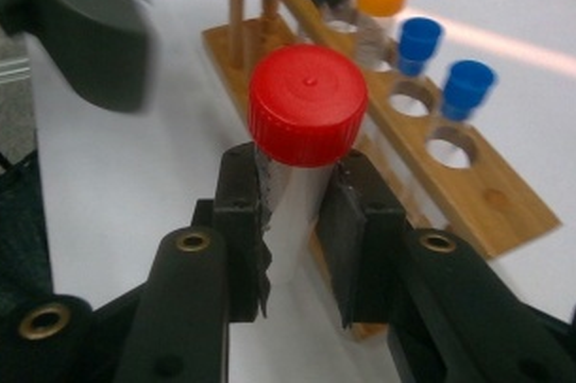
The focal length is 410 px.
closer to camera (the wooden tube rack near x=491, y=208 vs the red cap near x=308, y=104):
red cap
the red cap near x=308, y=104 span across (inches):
0.7
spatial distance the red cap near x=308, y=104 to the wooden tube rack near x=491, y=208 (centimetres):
13.2
